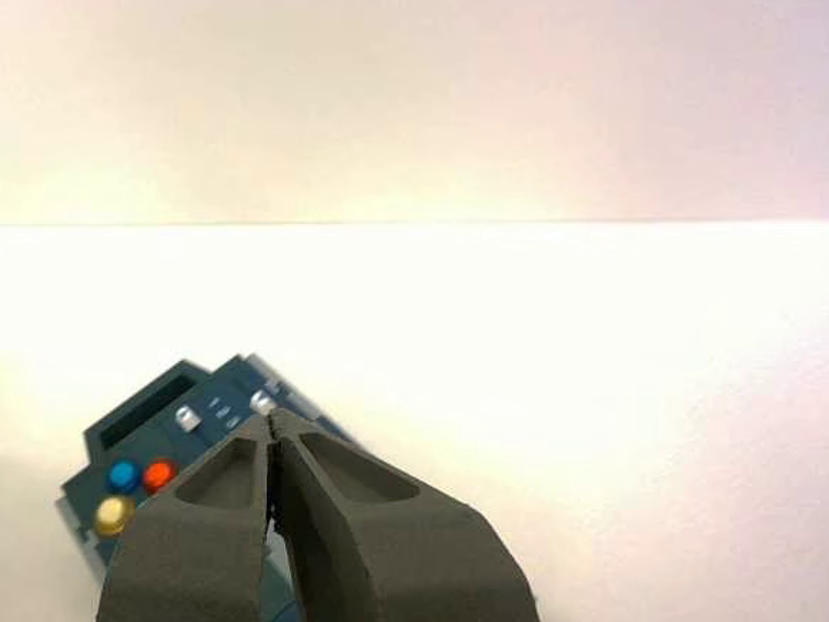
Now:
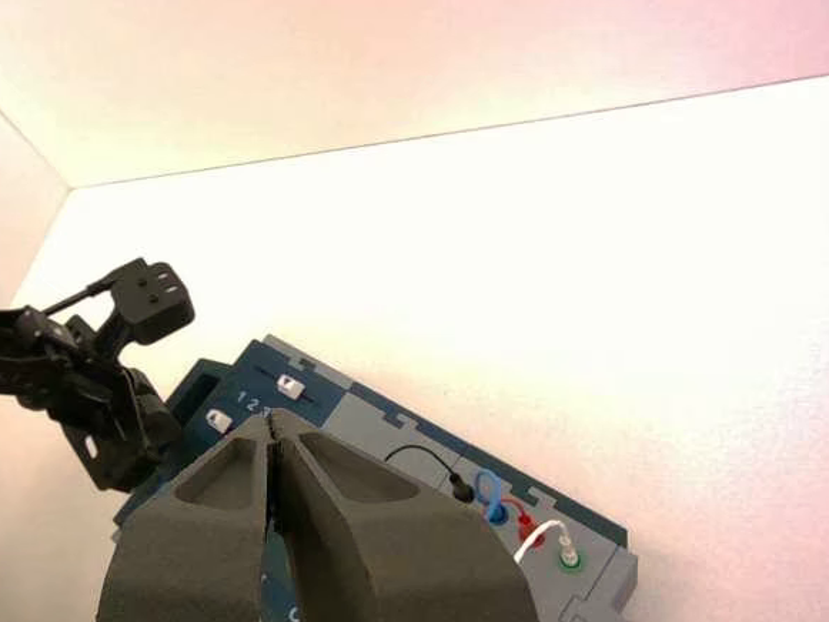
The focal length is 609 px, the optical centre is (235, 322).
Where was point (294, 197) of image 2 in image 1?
[208, 259]
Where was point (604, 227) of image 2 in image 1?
[463, 314]
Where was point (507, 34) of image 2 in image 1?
[400, 149]
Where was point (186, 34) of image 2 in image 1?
[132, 100]
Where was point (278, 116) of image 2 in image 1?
[203, 186]
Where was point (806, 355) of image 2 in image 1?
[601, 426]
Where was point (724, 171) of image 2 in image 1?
[553, 282]
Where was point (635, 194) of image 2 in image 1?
[489, 291]
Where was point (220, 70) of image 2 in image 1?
[157, 136]
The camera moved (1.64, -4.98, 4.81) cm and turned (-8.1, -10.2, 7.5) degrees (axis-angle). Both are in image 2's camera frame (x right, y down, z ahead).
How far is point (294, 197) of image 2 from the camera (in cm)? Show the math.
In image 1: (208, 259)
Lens distortion: small
Without the rotation = (208, 259) rotated by (8.1, 10.2, -7.5) degrees = (303, 166)
Parallax in y = 166 − 197 = -31 px
Pixels from centre = 166 − 322 = -156 px
Depth = (focal length × move down − pixels from centre × move ahead) ÷ parallax = (609 × (-4.98) − (-156) × 4.81) ÷ (-31) = (-3032.82 − (-750.36)) ÷ (-31) = -2282.46 ÷ (-31) = 73.6 cm
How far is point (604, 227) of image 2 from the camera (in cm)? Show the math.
In image 1: (463, 314)
Lens distortion: small
Without the rotation = (463, 314) rotated by (8.1, 10.2, -7.5) degrees = (592, 182)
Parallax in y = 182 − 227 = -45 px
Pixels from centre = 182 − 322 = -140 px
Depth = (focal length × move down − pixels from centre × move ahead) ÷ parallax = (609 × (-4.98) − (-140) × 4.81) ÷ (-45) = (-3032.82 − (-673.4)) ÷ (-45) = -2359.42 ÷ (-45) = 52.4 cm
